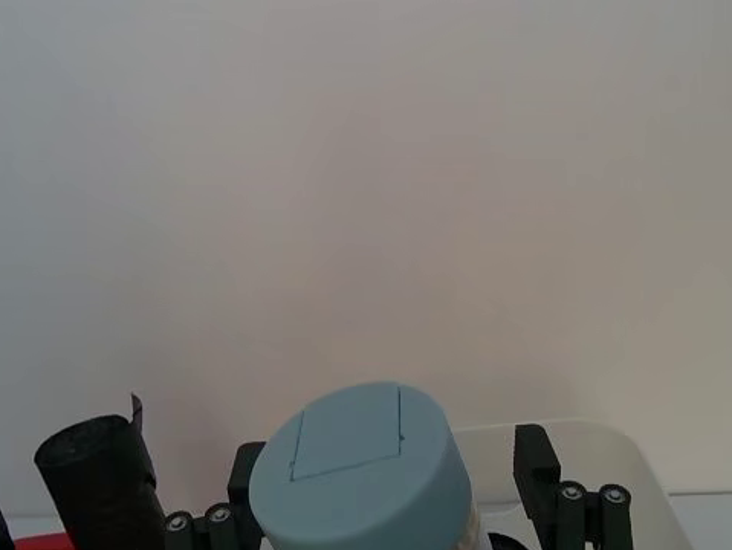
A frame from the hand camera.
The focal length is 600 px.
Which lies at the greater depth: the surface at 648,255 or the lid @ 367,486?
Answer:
surface at 648,255
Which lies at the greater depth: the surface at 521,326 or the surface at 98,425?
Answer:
surface at 521,326
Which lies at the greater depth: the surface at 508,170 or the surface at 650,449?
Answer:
surface at 650,449
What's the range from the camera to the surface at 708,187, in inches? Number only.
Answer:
12.5
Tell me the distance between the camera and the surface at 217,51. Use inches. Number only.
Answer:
13.0
